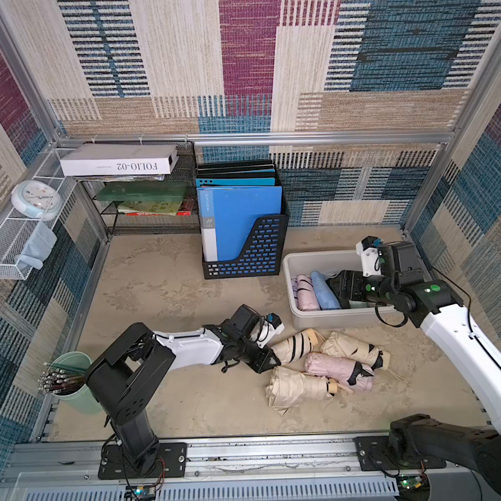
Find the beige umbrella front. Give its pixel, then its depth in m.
(286, 388), 0.796 m
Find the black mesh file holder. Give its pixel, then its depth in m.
(264, 255), 1.007 m
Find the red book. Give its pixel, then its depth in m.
(185, 208), 1.031 m
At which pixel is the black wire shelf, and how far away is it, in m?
(130, 205), 1.026 m
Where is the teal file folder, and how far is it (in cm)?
(203, 181), 94.1 cm
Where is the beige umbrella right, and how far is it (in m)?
(336, 342), 0.875 m
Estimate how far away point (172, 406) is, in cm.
82.9
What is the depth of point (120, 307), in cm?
102.2
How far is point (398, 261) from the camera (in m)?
0.590
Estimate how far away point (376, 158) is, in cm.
104.7
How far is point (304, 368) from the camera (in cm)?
86.8
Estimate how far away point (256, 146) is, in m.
1.010
